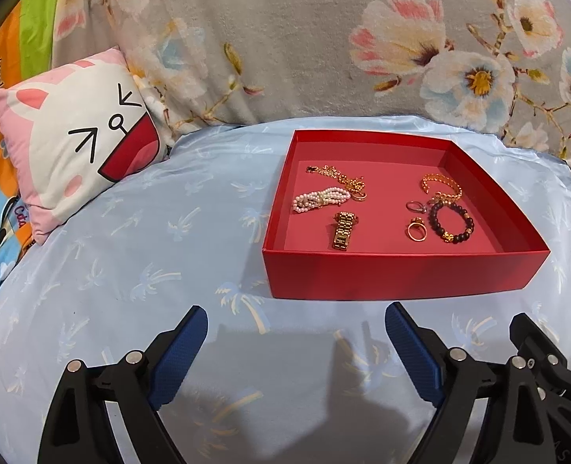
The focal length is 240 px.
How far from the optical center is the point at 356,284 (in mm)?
151

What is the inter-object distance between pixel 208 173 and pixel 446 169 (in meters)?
0.364

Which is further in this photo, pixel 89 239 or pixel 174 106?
pixel 174 106

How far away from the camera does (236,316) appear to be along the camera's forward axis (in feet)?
0.532

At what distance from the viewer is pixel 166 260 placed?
0.692 ft

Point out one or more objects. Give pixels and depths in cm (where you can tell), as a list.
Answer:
- gold ring (417,229)
- gold chain (335,175)
- cat-face pillow (77,138)
- dark bead bracelet (451,221)
- grey floral blanket (294,48): 34.1 cm
- blue sheet (136,257): 21.5 cm

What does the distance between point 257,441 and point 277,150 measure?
369 millimetres

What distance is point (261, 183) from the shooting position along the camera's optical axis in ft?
1.011

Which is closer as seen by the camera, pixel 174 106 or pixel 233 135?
pixel 233 135

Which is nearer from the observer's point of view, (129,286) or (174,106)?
(129,286)

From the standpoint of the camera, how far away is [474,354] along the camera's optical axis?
0.113 meters

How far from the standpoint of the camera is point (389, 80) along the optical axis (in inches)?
13.90

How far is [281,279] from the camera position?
15.6 cm

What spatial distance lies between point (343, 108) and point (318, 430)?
48.7 cm

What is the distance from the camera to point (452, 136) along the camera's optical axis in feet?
1.065

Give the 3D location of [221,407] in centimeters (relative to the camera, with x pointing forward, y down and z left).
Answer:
(11.1, 10.2, 3.8)

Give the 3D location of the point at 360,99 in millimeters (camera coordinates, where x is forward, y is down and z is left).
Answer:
(399, -255, -141)

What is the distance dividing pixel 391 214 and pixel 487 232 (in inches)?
4.72
